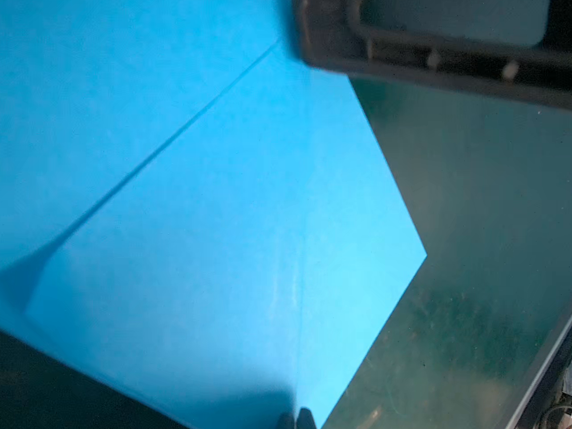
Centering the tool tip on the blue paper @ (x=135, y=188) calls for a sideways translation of 0.032 m left.
